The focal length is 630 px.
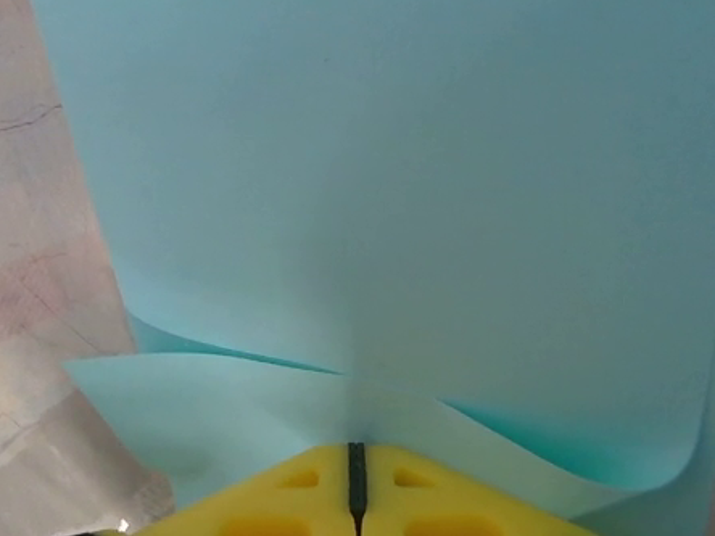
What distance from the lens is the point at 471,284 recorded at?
0.228 feet

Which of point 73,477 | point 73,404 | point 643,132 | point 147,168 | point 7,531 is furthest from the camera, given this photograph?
point 7,531

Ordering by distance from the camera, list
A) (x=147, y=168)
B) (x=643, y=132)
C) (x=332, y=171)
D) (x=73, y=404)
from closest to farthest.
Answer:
(x=643, y=132), (x=332, y=171), (x=147, y=168), (x=73, y=404)

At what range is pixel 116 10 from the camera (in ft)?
0.283

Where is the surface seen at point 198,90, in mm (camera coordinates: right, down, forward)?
(-21, -24, 83)

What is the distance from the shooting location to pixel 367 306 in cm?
8.1

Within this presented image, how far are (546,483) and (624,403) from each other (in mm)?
14

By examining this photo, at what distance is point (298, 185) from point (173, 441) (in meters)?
0.067

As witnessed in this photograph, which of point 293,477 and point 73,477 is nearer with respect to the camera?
point 293,477

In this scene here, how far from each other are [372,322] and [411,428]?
0.015 meters

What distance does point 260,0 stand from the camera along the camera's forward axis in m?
0.070

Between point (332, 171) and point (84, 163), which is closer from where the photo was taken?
point (332, 171)

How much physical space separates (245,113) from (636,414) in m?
0.056

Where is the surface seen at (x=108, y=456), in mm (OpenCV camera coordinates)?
(-64, 48, 162)

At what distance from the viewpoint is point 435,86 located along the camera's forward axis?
6.2cm

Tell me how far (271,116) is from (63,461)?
0.156 meters

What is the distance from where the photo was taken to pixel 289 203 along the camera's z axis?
0.268 feet

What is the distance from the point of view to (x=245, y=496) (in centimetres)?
7.5

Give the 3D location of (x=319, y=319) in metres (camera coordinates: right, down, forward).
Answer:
(-0.005, 0.007, 0.087)

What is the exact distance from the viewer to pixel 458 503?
2.89 inches

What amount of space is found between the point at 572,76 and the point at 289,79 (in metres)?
0.033

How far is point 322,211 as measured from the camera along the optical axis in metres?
0.078

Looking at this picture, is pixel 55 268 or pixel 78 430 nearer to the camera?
pixel 55 268
